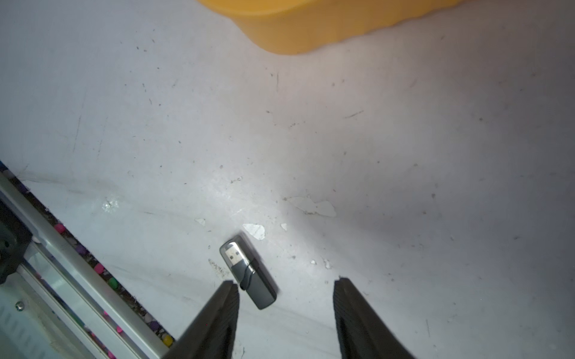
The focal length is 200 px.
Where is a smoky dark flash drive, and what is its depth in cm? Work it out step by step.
Location: (240, 259)
Endpoints: (229, 240), (267, 306)
Span in pixels = sqrt((267 - 229)**2 + (306 - 240)**2) = 76 px
Actual span ~ 5.4 cm
Depth = focal length * actual span / span in pixels = 200 * 5.4 / 76 = 14.2 cm
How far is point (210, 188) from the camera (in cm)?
15.8
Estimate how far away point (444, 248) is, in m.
0.129
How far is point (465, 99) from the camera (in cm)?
12.0
